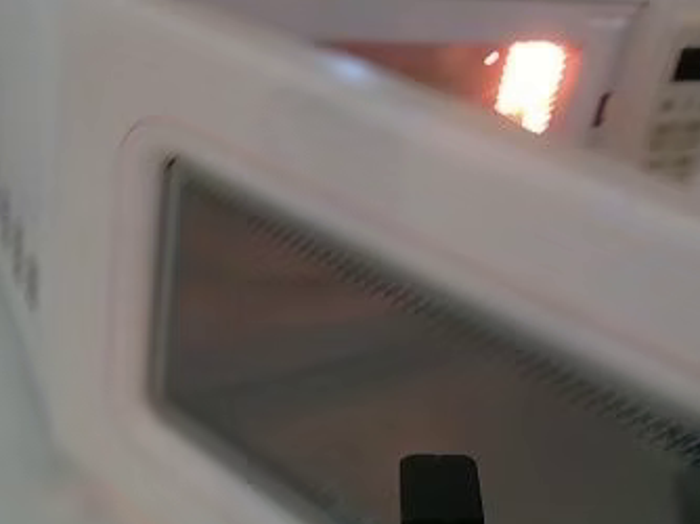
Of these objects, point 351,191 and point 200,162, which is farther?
point 200,162

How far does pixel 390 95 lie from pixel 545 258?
0.232ft

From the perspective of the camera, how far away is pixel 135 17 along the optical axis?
0.31m

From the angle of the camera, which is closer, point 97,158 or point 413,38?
point 97,158

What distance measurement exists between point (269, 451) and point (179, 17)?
17.7cm

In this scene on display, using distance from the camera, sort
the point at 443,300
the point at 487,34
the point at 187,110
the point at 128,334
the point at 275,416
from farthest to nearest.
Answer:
the point at 487,34 > the point at 128,334 > the point at 275,416 > the point at 187,110 > the point at 443,300

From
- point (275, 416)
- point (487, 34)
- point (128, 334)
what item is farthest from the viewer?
point (487, 34)

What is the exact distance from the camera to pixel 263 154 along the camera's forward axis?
11.47 inches

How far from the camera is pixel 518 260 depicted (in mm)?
247

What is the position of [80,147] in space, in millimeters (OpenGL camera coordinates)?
(-111, 48, -347)

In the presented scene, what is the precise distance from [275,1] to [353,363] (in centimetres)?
16.1

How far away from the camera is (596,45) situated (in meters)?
0.49

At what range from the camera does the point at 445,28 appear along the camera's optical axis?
16.24 inches

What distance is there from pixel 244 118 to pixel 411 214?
0.07 metres

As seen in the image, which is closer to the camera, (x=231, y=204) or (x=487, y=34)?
(x=231, y=204)

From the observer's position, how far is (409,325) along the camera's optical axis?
0.28 metres

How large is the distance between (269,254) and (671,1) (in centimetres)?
33.7

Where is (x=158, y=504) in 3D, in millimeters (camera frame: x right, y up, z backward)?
(-89, -112, -403)

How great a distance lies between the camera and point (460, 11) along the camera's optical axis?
41.5 centimetres

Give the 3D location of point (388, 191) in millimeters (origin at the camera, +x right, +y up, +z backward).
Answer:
(12, 23, -265)

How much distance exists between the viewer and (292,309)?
1.040ft

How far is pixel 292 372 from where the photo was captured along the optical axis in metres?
0.33

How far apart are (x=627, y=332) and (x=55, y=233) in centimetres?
25.7
